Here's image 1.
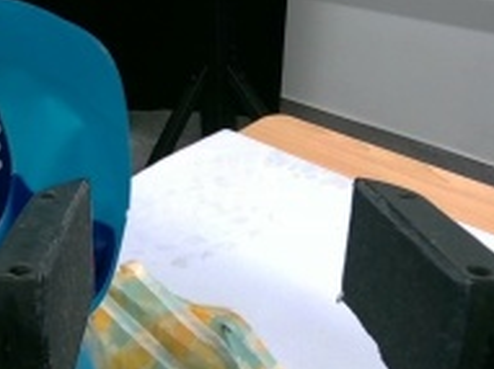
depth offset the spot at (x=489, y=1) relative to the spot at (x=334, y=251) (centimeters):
92.1
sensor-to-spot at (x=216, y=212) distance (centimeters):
47.7
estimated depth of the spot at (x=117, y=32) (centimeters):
145.0
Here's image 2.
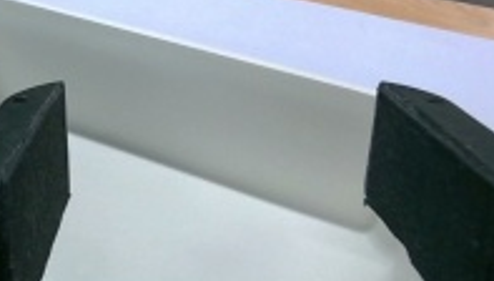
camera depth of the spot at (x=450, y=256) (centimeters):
9.1
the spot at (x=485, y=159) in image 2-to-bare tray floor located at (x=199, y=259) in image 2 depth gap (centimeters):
19.4
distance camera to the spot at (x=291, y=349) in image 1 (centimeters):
35.7
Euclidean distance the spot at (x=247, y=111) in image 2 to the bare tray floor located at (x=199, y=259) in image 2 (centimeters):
7.8
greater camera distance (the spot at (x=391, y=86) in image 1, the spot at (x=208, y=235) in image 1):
spot at (x=391, y=86) in image 1
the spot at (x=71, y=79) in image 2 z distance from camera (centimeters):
31.0
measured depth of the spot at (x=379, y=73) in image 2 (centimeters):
40.5
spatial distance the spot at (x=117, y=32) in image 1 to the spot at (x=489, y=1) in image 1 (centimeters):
89.3
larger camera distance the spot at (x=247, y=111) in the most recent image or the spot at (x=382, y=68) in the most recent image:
spot at (x=382, y=68) in the most recent image
